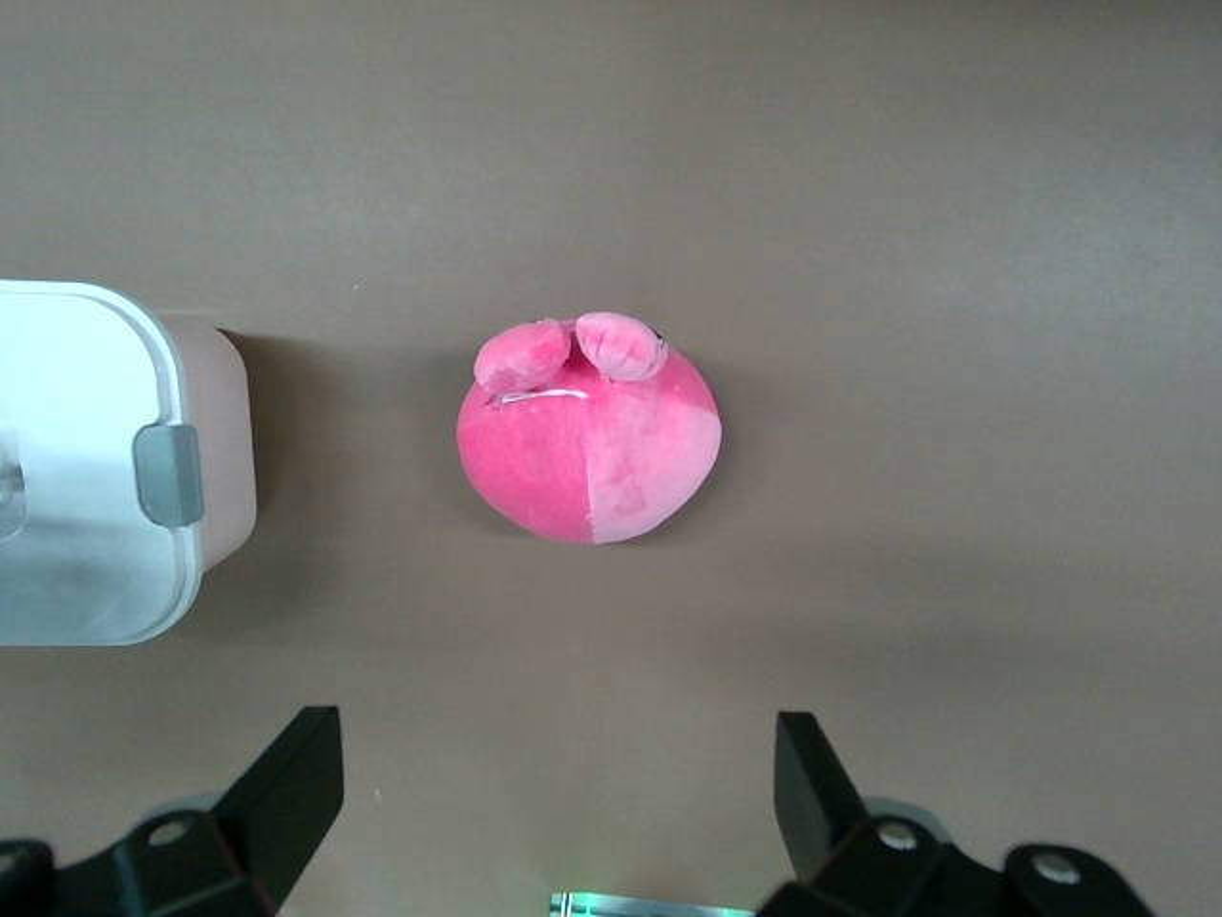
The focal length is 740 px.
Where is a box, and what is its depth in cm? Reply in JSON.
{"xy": [96, 383], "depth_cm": 44.9}
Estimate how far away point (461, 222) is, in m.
0.582
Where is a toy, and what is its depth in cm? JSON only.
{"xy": [589, 436], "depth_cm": 46.7}
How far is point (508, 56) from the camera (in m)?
0.560
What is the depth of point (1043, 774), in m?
0.646
